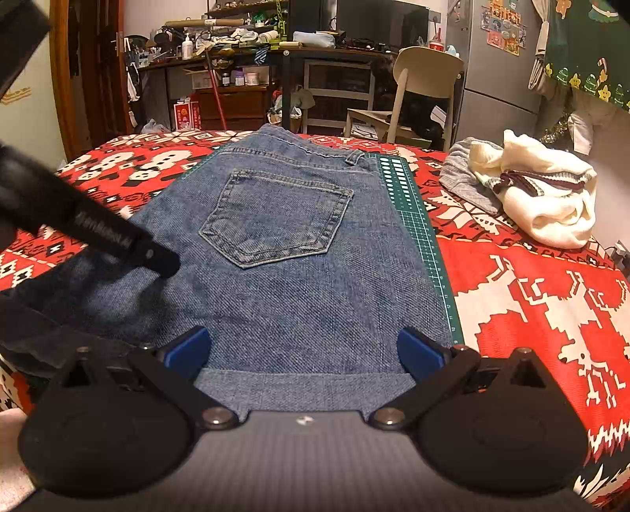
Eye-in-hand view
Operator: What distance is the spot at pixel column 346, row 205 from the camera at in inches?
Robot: 9.7
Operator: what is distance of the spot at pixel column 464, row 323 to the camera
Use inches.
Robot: 6.8
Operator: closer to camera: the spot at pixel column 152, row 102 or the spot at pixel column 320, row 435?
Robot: spot at pixel column 320, row 435
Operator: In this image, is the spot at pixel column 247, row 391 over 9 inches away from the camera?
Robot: No
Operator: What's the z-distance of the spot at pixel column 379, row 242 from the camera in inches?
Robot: 8.3
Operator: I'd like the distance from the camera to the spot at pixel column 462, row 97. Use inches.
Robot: 46.8
